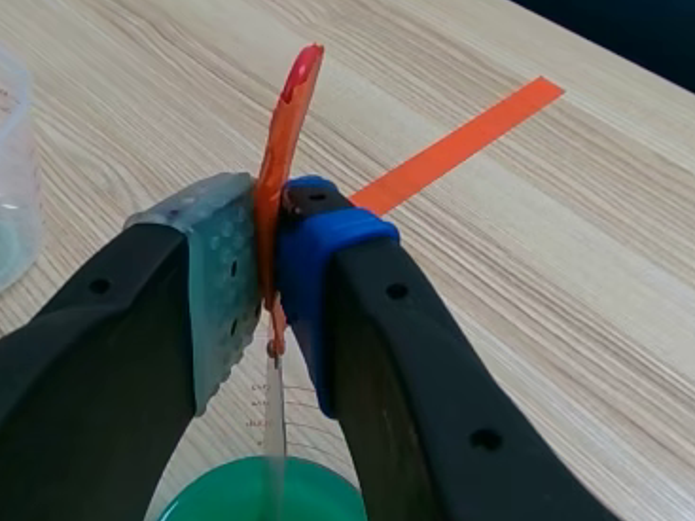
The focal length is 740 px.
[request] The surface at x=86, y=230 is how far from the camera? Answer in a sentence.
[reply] The z-distance from the camera to the surface at x=86, y=230 is 13.7 inches.
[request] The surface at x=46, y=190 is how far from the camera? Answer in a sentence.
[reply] The z-distance from the camera to the surface at x=46, y=190 is 14.3 inches.
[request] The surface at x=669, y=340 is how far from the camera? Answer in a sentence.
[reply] The z-distance from the camera to the surface at x=669, y=340 is 12.9 inches.
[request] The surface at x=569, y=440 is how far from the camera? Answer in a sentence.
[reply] The z-distance from the camera to the surface at x=569, y=440 is 11.6 inches.
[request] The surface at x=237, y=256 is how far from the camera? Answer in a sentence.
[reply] The z-distance from the camera to the surface at x=237, y=256 is 4.6 inches.
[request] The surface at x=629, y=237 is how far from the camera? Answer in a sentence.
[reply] The z-distance from the camera to the surface at x=629, y=237 is 14.5 inches.
